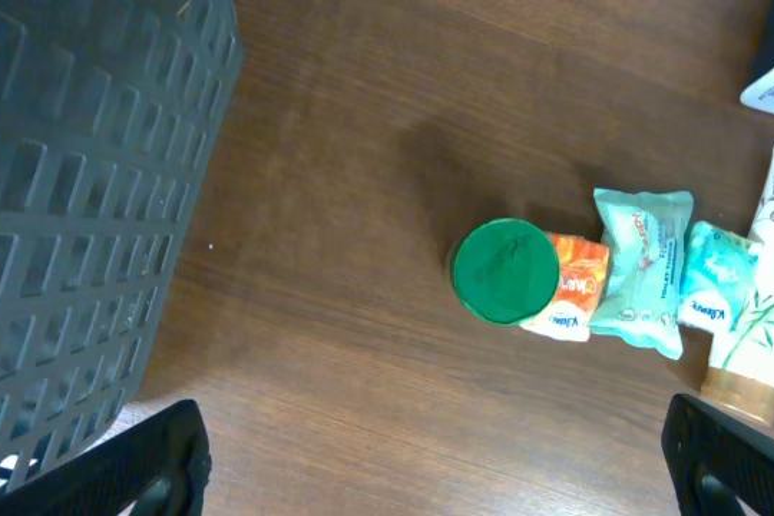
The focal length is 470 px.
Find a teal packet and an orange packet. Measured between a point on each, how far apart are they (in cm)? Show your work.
Teal packet: pixel (645, 217), depth ~ 33.7 cm
Orange packet: pixel (559, 323), depth ~ 34.4 cm
Gap in the image plane ~ 9.9 cm
Depth gap = 34.4 - 33.7 = 0.7 cm
Distance = sqrt(gap in the image plane**2 + depth gap**2) = sqrt(9.9**2 + 0.7**2) = 9.9 cm
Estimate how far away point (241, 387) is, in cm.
36.6
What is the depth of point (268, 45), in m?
0.364
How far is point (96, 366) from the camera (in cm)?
27.7
